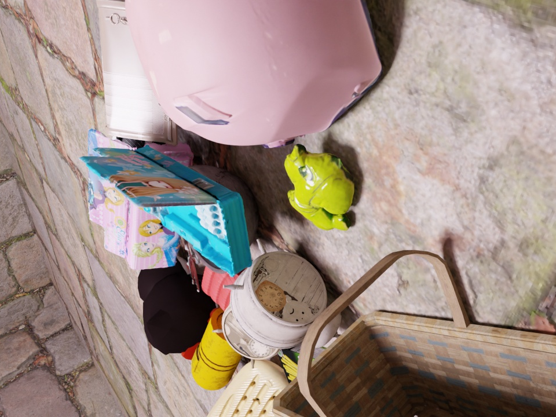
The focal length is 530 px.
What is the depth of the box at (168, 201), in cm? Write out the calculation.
Edge pixels: (94, 148), (249, 266)
True size ≈ 22.3 cm
Apparent size = √((249 − 94)² + (266 − 148)²) = 195 px
Depth = focal length × true size / apparent size = 530 × 22.3 / 195 = 60.6 cm
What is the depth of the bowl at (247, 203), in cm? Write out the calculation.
Edge pixels: (194, 164), (255, 240)
True size ≈ 12.5 cm
Apparent size = √((255 − 194)² + (240 − 164)²) = 97 px
Depth = focal length × true size / apparent size = 530 × 12.5 / 97 = 68.3 cm
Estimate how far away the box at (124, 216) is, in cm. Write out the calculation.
Edge pixels: (155, 143), (154, 268)
True size ≈ 18.9 cm
Apparent size = √((155 − 154)² + (268 − 143)²) = 125 px
Depth = focal length × true size / apparent size = 530 × 18.9 / 125 = 80.1 cm
